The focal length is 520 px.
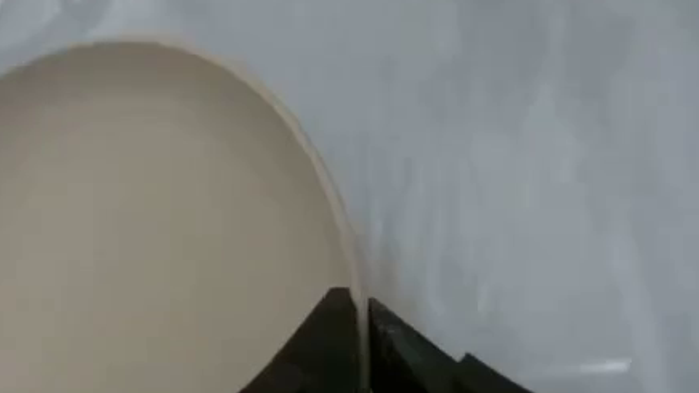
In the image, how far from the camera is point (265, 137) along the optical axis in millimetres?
146

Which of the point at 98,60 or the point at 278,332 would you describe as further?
the point at 98,60

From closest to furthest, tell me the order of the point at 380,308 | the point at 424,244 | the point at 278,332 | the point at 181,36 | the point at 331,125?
the point at 380,308, the point at 278,332, the point at 424,244, the point at 331,125, the point at 181,36

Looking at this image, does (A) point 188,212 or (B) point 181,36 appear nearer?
(A) point 188,212

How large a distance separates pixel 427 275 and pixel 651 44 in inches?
3.61

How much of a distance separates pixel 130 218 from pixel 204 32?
0.098 metres

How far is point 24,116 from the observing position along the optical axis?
0.561 feet

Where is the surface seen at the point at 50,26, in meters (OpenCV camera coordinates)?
(-0.157, -0.089, 0.262)

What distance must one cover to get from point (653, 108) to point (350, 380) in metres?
0.125

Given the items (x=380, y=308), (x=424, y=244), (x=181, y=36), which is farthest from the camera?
(x=181, y=36)

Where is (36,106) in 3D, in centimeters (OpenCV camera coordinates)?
(-10.8, -3.1, 17.0)

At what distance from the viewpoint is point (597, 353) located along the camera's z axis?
13.0 centimetres

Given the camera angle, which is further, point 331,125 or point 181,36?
point 181,36

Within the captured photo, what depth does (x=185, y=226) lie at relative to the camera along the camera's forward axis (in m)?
0.155

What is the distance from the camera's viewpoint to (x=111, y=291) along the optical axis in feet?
0.514

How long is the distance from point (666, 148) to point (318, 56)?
0.114 metres

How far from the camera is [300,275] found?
13.4 centimetres

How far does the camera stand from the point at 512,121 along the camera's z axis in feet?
0.529

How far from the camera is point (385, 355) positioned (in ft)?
0.268

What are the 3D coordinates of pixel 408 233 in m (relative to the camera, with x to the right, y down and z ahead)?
(0.017, 0.011, 0.157)

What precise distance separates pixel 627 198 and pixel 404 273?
0.201 feet

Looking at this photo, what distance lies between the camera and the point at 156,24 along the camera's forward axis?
0.766ft

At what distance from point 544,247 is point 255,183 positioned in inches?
3.17
